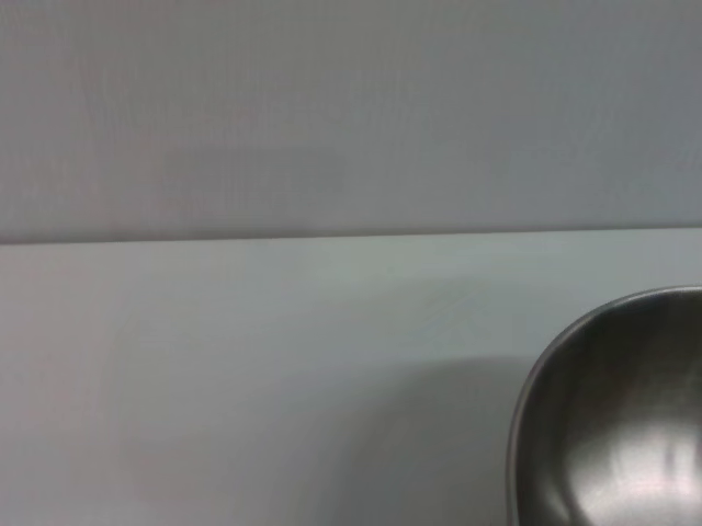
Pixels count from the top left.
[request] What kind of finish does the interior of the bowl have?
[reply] A shiny metallic finish
[request] Could you tell me how far apart the spot at (x=219, y=362) and the surface at (x=281, y=144) really are?
[reply] about 12.8 cm
[request] How far is the spot at (x=219, y=362) from me, looking through this camera?
[reply] about 36.7 cm
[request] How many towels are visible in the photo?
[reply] Zero towels
[request] What's the length of the vector from the surface at (x=545, y=48) to the surface at (x=590, y=104)?
[reply] about 5.1 cm
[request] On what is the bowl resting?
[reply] The bowl is resting on a smooth white surface.
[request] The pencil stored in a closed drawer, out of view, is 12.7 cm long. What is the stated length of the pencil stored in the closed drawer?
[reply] 12.7 cm
